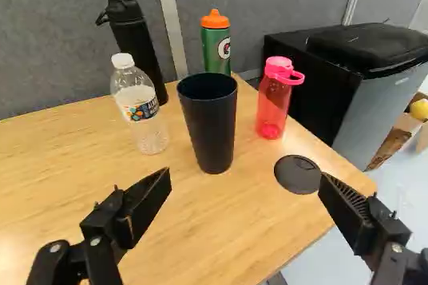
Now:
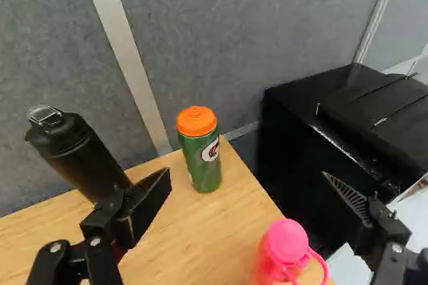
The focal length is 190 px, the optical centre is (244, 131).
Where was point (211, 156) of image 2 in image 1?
[225, 52]
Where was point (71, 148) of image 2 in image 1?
[133, 21]
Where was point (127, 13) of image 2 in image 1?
out of view
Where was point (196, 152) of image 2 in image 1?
[213, 44]
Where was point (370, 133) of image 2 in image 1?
[343, 46]
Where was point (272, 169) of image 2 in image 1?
hidden
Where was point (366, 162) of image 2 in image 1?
[341, 65]
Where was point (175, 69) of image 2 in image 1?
[196, 0]
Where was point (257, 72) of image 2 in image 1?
[259, 17]
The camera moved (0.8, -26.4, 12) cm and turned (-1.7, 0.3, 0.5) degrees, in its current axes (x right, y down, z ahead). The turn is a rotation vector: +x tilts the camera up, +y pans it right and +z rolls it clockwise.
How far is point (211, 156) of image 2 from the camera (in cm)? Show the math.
Match in image 1: (225, 52)
Lens distortion: small
With the camera's turn undone = (225, 52) rotated by (1.7, -0.3, -0.5) degrees = (223, 45)
Shift in y = 45 - 156 = -111 px
Pixels from centre = 45 - 131 = -86 px
Depth = (focal length · move down - pixels from centre · move ahead) / shift = (190 · (-26.4) - (-86) · 12) / (-111) = (-5016 - (-1032)) / (-111) = -3984 / (-111) = 35.9 cm
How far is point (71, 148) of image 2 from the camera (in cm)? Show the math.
Match in image 1: (133, 21)
Lens distortion: small
With the camera's turn undone = (133, 21) rotated by (1.7, -0.3, -0.5) degrees = (129, 14)
Shift in y = 14 - 148 = -134 px
Pixels from centre = 14 - 131 = -117 px
Depth = (focal length · move down - pixels from centre · move ahead) / shift = (190 · (-26.4) - (-117) · 12) / (-134) = (-5016 - (-1404)) / (-134) = -3612 / (-134) = 27.0 cm
